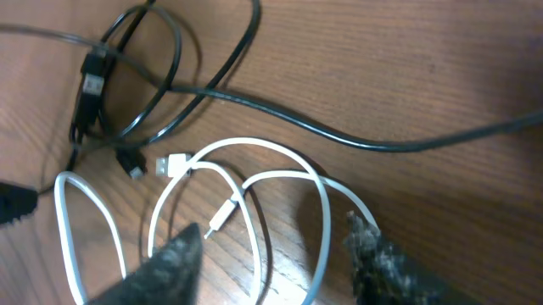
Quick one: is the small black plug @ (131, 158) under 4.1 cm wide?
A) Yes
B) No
A
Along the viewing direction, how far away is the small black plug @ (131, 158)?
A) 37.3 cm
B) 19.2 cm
B
